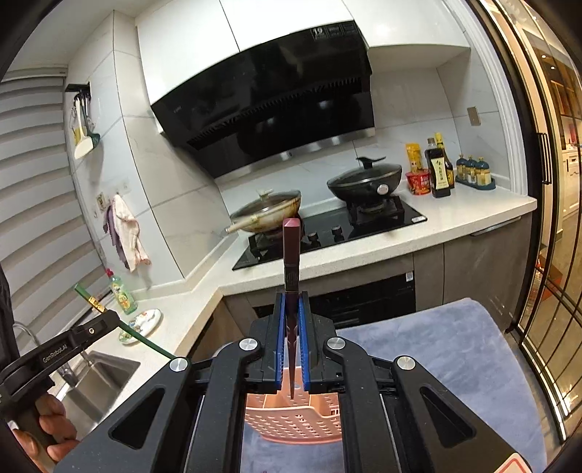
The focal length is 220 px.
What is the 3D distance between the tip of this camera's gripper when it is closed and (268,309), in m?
0.700

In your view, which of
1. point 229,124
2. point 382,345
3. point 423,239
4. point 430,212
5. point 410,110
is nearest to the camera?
point 382,345

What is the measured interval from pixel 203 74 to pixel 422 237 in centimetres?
96.5

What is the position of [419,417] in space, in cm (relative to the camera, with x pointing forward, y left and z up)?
(3.8, -3.3, -4.5)

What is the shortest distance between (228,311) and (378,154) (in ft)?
3.373

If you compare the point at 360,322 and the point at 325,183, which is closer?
the point at 360,322

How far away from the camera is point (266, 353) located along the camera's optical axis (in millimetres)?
74

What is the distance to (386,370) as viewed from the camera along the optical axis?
6.5cm

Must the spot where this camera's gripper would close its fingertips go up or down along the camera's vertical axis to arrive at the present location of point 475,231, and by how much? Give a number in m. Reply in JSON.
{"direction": "up", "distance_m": 0.080}

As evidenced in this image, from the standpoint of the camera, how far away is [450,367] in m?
0.273

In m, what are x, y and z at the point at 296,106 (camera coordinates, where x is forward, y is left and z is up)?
(0.846, -0.016, 0.600)

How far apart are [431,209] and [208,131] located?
0.970 meters

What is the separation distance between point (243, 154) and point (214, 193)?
0.283m

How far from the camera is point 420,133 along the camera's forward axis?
96.3 cm

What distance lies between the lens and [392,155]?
1.039 m

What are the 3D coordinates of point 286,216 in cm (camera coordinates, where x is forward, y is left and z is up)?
(86.4, 2.3, 10.8)

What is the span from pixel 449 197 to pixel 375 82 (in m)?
0.695

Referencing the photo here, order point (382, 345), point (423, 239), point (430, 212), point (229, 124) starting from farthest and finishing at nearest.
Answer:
point (229, 124), point (430, 212), point (423, 239), point (382, 345)

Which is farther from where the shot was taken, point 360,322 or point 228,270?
point 228,270

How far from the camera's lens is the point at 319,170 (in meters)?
1.123

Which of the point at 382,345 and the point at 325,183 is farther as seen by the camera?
the point at 325,183

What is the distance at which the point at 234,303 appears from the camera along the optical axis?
0.792 meters

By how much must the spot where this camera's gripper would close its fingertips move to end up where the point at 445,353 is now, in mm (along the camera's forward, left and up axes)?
(173, -276, -160)

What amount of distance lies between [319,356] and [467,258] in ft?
2.669

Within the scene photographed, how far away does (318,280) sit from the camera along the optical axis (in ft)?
2.332

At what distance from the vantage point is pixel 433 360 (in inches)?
11.98

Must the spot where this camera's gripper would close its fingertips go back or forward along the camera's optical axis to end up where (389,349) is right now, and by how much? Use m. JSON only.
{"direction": "forward", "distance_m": 0.245}
